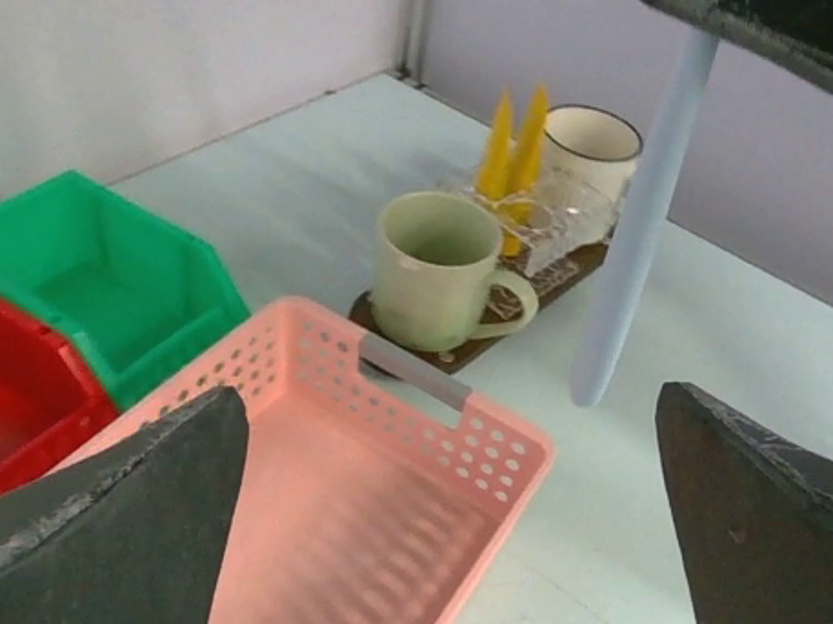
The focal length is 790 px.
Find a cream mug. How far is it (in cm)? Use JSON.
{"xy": [437, 231], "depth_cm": 59.1}
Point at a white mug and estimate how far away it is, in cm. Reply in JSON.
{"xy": [593, 144], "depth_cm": 69.9}
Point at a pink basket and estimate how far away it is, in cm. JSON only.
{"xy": [384, 499], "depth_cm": 51.0}
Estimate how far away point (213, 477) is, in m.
0.129
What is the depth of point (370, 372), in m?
0.573
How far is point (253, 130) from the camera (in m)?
0.820
